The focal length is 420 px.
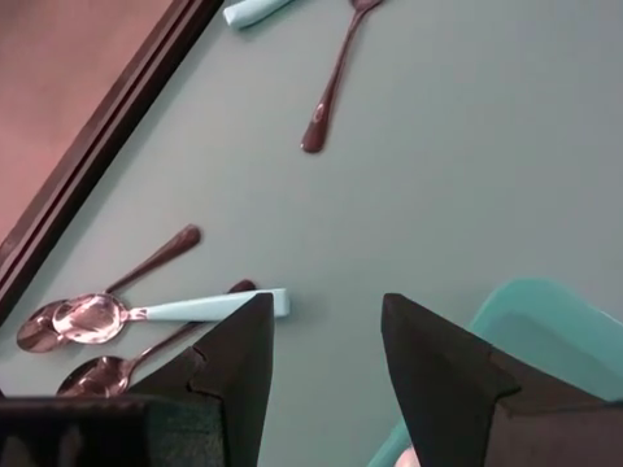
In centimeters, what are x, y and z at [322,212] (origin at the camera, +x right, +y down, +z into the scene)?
(0.7, -1.5, 29.2)

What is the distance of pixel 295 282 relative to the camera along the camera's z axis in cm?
28.6

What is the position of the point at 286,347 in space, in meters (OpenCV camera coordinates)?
(-0.017, 0.075, 0.277)

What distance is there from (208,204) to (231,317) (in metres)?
0.244

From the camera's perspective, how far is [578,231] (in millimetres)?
244

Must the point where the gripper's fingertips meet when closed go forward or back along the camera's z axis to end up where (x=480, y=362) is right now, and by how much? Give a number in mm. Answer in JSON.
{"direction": "back", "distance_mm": 40}

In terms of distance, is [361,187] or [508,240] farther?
[361,187]

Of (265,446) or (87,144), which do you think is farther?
(87,144)

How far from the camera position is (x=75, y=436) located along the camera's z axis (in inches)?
1.36

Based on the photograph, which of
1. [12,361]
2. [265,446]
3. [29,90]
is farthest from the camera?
[29,90]

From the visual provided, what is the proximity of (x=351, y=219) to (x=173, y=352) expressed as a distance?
0.524 ft

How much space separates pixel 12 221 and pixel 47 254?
5.226ft

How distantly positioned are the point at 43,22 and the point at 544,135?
2261 millimetres

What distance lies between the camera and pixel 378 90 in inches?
11.84

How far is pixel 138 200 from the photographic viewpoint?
13.43 inches

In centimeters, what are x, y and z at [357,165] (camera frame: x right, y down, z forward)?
(3.1, -4.7, 29.2)

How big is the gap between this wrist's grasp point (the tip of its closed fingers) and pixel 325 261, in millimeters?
174

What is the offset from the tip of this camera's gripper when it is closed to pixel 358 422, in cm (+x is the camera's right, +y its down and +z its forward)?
(2.4, 9.4, 14.4)

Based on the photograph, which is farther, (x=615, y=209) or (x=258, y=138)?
(x=258, y=138)

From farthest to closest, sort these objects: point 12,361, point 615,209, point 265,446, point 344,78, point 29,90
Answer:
point 29,90 → point 12,361 → point 344,78 → point 265,446 → point 615,209

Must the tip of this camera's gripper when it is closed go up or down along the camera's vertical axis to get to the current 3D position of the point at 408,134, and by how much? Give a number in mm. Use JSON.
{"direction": "up", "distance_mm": 87}

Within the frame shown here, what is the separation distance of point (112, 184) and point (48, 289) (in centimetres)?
10.6

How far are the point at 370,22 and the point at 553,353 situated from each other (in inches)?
9.93

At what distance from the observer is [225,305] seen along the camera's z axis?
28.6cm

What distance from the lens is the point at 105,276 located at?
0.333 metres

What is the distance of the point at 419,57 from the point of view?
11.68 inches

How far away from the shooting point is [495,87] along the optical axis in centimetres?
27.7
